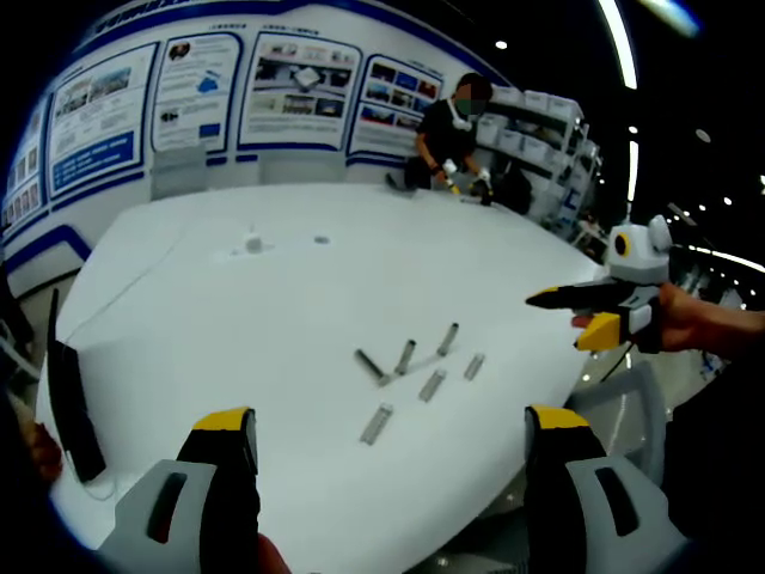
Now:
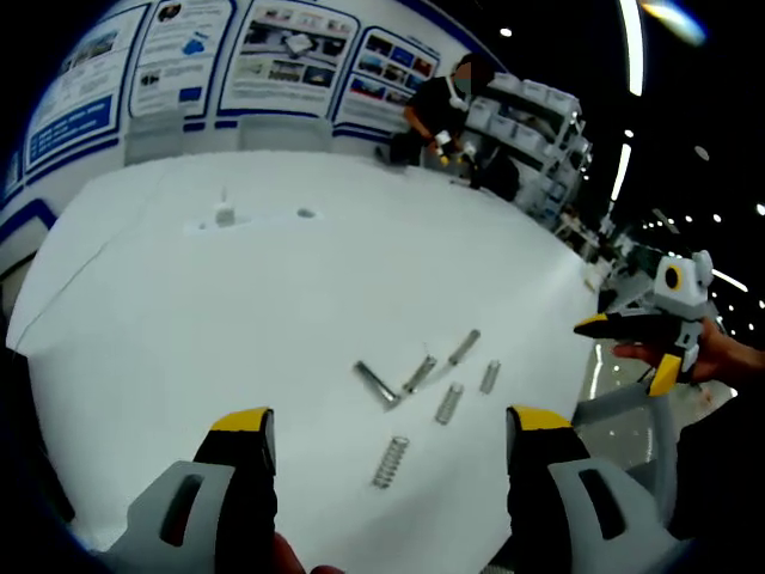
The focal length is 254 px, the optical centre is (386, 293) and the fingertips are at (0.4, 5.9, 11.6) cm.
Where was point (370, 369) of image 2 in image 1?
[367, 355]
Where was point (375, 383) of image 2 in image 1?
[371, 366]
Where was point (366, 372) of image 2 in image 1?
[363, 358]
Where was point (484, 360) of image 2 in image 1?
[470, 352]
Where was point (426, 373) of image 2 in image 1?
[410, 356]
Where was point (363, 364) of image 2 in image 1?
[362, 351]
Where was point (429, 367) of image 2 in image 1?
[411, 350]
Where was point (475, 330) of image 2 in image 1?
[455, 323]
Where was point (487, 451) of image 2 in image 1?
[465, 426]
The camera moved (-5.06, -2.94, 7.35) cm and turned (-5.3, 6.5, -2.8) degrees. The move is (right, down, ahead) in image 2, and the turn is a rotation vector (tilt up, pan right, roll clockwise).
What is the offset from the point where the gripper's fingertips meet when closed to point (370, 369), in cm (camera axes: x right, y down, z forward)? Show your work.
Match in image 1: (367, 355)
Lens distortion: small
With the camera's turn undone = (367, 355) rotated by (5.3, -6.5, 2.8) degrees = (336, 330)
Parallax in y = 330 − 369 = -39 px
Pixels from centre = 330 − 293 = 37 px
Depth = (focal length × move down − pixels from centre × move ahead) / parallax = (254 × (-2.94) − 37 × 7.35) / (-39) = (-746.76 − 271.95) / (-39) = -1018.71 / (-39) = 26.1 cm
Right of the camera ≈ -1.7 cm
Down from the camera ≈ 8.1 cm
From the fingertips = (right, down, depth) − fingertips = (-1.7, 8.1, 26.1) − (0.4, 5.9, 11.6) = (-2.1, 2.2, 14.5) cm
Is that point where the fingertips would close? no
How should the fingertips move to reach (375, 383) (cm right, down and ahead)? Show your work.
Match in image 1: (371, 366)
Lens distortion: small
With the camera's turn undone = (371, 366) rotated by (5.3, -6.5, 2.8) degrees = (339, 340)
Parallax in y = 340 − 383 = -43 px
Pixels from centre = 340 − 293 = 47 px
Depth = (focal length × move down − pixels from centre × move ahead) / parallax = (254 × (-2.94) − 47 × 7.35) / (-43) = (-746.76 − 345.45) / (-43) = -1092.21 / (-43) = 25.4 cm
Right of the camera ≈ -1.1 cm
Down from the camera ≈ 9.4 cm
From the fingertips = (right, down, depth) − fingertips = (-1.1, 9.4, 25.4) − (0.4, 5.9, 11.6) = (-1.5, 3.5, 13.8) cm
Is that point where the fingertips would close? no
